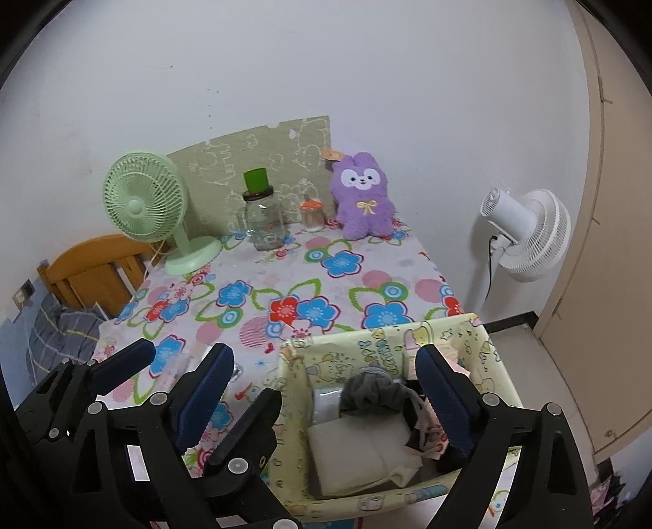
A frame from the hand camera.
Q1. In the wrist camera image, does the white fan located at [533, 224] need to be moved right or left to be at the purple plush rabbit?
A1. left

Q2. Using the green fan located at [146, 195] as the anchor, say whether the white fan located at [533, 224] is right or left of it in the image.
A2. right

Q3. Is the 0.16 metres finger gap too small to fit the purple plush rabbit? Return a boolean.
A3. false

